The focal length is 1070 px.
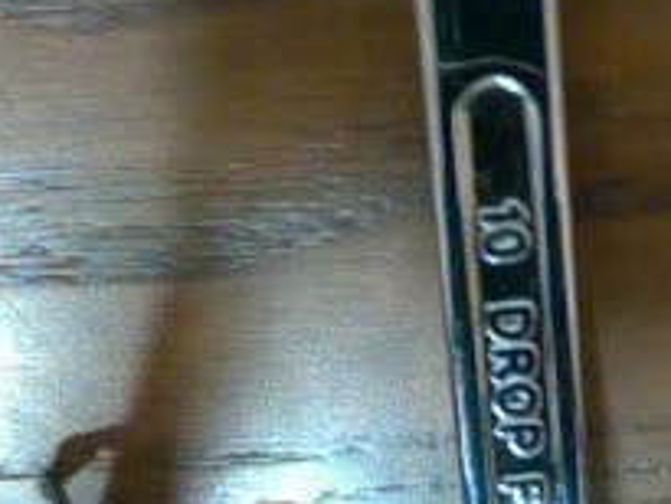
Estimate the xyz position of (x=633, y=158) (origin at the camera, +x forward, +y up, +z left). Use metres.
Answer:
(0.082, 0.007, -0.024)

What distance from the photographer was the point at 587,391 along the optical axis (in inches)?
3.54

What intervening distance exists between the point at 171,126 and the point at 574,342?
0.117 ft

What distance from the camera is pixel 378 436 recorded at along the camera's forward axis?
9.3 cm

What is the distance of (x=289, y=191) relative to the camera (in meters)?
0.085

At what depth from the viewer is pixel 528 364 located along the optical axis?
0.082 m

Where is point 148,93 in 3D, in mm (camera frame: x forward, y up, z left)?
(83, 12, 14)

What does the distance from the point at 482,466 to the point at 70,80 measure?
0.044m

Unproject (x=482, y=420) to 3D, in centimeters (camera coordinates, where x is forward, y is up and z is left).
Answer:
(8.4, -1.3, -1.2)

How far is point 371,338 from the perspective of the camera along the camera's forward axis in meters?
0.090

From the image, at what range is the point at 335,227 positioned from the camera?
0.086 m

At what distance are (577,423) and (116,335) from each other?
39 mm

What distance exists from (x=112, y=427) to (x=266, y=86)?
0.033m

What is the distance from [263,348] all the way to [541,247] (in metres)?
0.026

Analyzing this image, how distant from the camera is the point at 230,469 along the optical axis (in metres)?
0.095

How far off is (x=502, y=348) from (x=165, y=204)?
0.029m

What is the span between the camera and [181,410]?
9.4 cm

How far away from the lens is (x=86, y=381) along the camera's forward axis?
0.306ft
